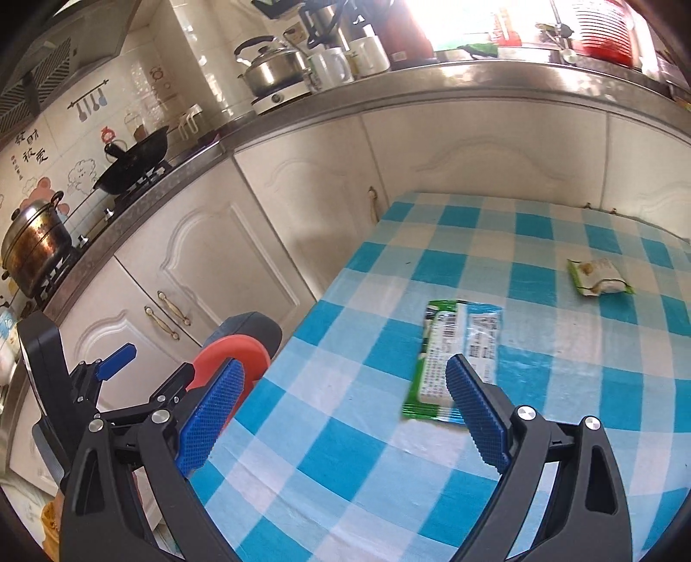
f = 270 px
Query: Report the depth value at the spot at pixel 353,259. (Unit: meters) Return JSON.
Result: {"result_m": 0.358}
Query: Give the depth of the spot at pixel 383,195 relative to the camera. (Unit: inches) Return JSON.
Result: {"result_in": 19.6}
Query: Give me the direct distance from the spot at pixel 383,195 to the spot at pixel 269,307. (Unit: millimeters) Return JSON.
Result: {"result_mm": 546}
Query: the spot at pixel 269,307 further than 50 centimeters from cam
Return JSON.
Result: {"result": true}
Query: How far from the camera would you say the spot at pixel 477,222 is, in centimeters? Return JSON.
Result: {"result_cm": 33.3}
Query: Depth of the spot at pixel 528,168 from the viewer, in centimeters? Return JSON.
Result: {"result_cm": 30.2}
